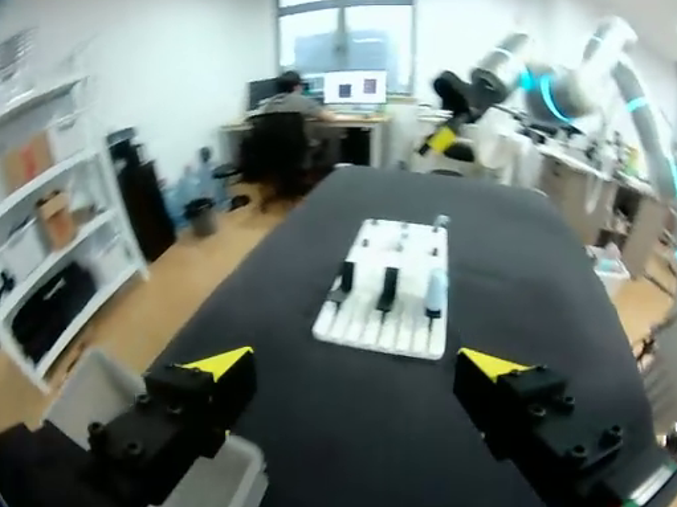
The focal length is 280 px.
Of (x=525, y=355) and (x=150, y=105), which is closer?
(x=525, y=355)

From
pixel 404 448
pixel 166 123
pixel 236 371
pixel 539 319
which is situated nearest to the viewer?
pixel 236 371

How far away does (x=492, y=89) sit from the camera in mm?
373

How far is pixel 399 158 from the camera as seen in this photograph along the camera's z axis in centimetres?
280.0

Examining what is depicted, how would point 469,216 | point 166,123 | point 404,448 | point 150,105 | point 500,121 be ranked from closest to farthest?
point 404,448 → point 469,216 → point 500,121 → point 150,105 → point 166,123

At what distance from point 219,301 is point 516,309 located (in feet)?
1.42

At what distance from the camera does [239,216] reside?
7.579 feet

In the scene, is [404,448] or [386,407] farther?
[386,407]

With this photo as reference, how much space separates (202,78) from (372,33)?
1815 millimetres

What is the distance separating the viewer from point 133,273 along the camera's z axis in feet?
5.07

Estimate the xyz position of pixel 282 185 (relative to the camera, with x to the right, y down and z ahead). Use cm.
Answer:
(-44.9, -53.9, 216.0)

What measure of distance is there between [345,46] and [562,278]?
3.15 m

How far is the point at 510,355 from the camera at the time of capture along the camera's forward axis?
0.888ft

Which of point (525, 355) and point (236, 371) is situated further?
point (525, 355)

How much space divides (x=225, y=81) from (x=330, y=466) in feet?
10.28

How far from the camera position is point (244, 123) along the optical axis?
7.898ft

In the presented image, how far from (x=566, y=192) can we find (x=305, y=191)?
6.032 feet

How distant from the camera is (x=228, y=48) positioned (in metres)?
2.17

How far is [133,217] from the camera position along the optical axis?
159.6 cm

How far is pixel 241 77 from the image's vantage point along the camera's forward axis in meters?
2.50

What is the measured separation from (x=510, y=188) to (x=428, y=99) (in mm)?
2232

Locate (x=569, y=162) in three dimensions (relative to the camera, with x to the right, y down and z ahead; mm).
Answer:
(1287, -516, 1104)

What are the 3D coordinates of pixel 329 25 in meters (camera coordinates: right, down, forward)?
(-0.148, -2.559, 2.363)
